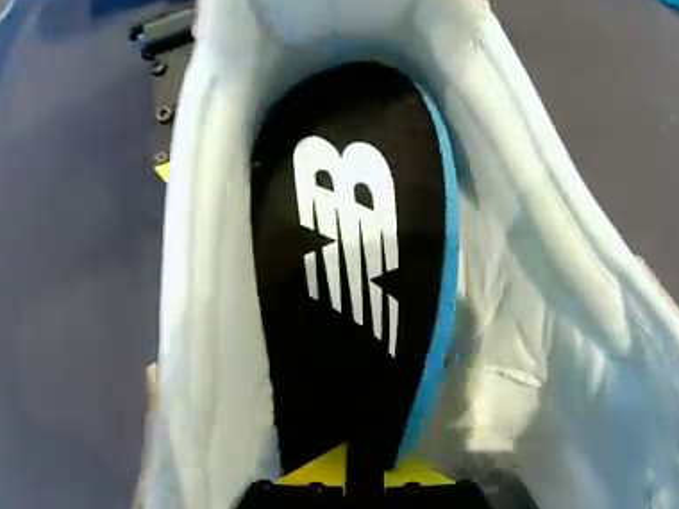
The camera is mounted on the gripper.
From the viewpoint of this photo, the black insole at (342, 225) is 10.3 cm away.
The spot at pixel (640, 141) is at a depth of 15.3 cm.
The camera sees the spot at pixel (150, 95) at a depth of 17.5 cm.
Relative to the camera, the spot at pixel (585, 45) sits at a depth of 16.5 cm.
